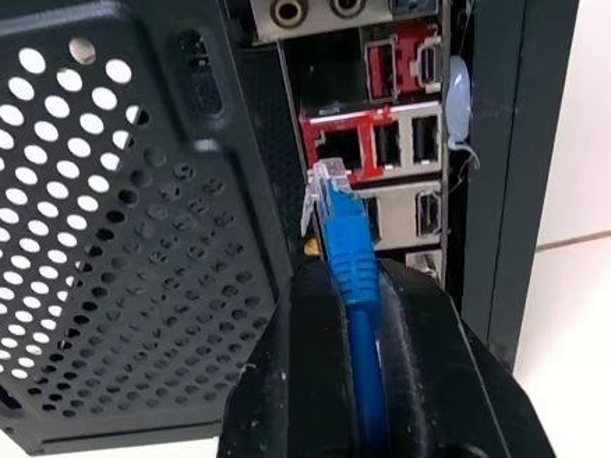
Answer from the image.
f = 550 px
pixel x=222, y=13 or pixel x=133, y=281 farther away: pixel x=133, y=281
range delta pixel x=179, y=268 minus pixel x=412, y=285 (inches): 2.8
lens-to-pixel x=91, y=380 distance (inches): 7.1
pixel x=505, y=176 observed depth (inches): 5.6
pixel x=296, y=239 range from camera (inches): 5.8
